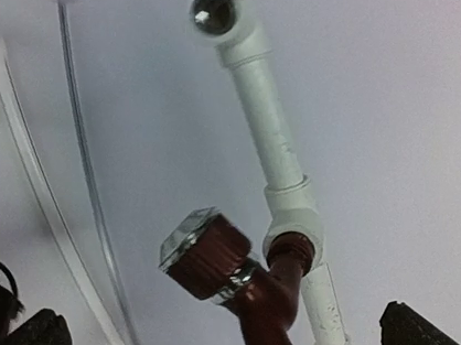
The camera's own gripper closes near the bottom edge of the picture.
### The reddish-brown faucet sideways from the fingers: how far? Answer in a sentence.
Measured sideways from the fingers, the position of the reddish-brown faucet is 10 millimeters to the left.

### In this picture, how far from the camera is the reddish-brown faucet? Answer in a sentence.
The range from the camera to the reddish-brown faucet is 152 millimeters.

